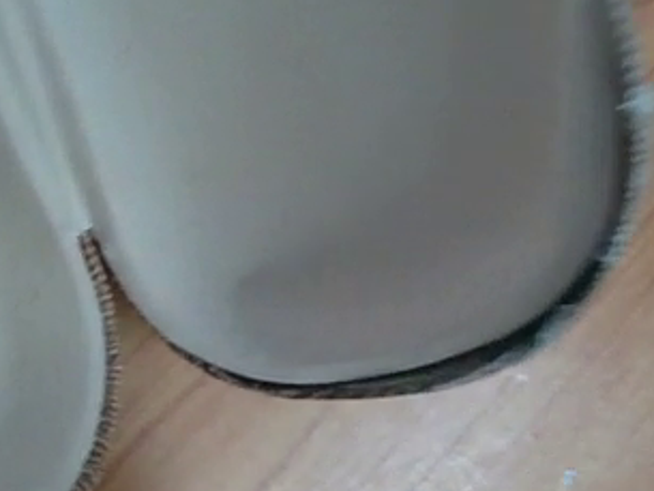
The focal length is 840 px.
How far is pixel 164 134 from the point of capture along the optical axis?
10.2 centimetres

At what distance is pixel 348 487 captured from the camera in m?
0.120

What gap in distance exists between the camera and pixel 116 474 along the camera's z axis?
0.105 meters

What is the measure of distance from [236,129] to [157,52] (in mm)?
14

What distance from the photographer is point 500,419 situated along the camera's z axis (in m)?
0.133

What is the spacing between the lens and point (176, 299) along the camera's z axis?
0.336 ft

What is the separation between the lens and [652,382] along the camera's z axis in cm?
14.8

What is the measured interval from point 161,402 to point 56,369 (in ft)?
0.056

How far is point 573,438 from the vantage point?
0.459 ft

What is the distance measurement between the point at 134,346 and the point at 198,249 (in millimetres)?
16

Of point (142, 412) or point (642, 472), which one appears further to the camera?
point (642, 472)

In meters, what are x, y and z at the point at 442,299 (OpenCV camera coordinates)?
(0.012, 0.006, 0.090)

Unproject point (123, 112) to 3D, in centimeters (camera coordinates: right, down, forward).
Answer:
(-2.5, -1.6, 10.2)

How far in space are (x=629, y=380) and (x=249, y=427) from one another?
70 millimetres

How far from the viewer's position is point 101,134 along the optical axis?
10.3cm

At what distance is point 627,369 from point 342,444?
0.055m

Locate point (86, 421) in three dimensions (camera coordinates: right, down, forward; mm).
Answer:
(-29, 21, 96)

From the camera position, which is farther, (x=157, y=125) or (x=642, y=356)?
(x=642, y=356)

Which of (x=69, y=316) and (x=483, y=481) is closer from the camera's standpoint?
(x=69, y=316)

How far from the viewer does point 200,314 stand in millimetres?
102
